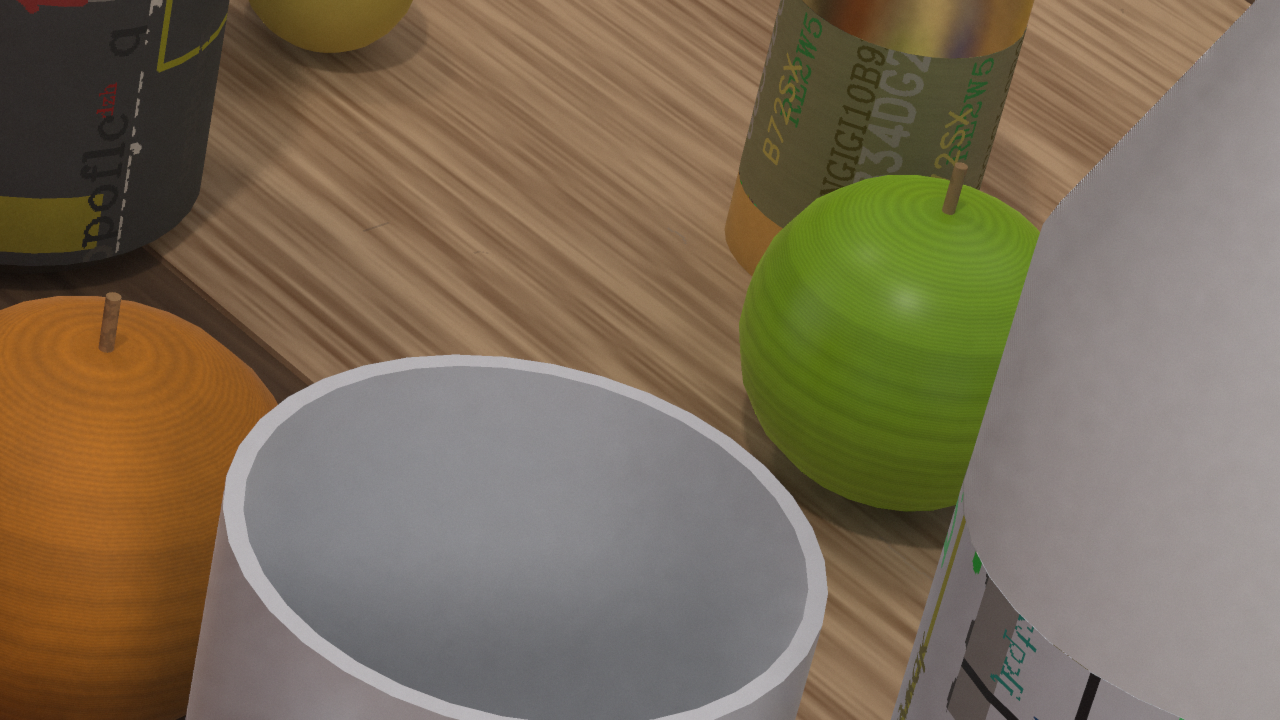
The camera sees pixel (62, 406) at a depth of 60.4 centimeters.
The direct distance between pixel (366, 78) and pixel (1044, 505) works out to 39.6 centimeters.
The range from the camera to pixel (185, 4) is 72.3 centimeters.
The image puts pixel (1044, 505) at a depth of 46.1 centimeters.
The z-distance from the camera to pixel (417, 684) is 63.4 centimeters.
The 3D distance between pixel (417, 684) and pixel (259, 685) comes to 9.1 centimeters.
